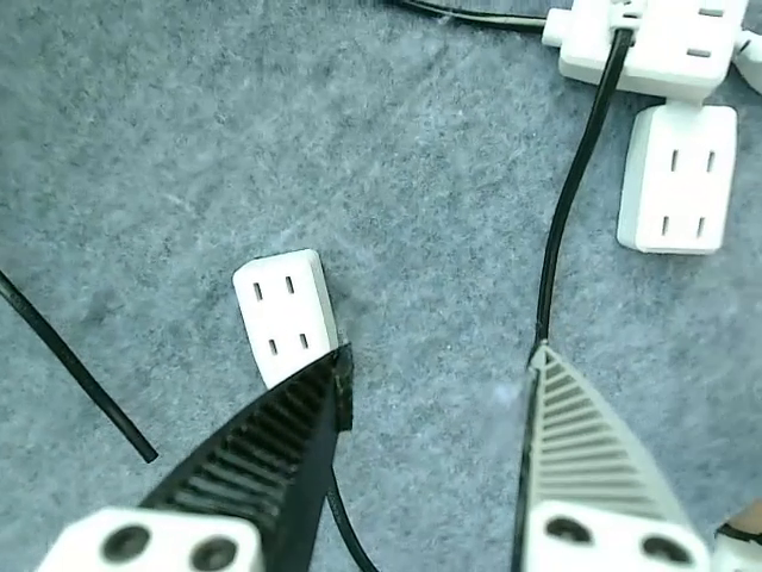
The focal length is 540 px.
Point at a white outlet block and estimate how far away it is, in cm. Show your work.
Pixel: (282, 315)
Edges: (246, 328), (330, 305)
Size in the image = √((330 - 246)² + (328 - 305)²) = 87 px
Real size ≈ 3.2 cm
Distance = focal length · real size / size in the image = 540 · 3.2 / 87 = 19.9 cm
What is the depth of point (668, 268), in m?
0.208
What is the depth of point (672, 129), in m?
0.179
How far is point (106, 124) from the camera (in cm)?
20.2
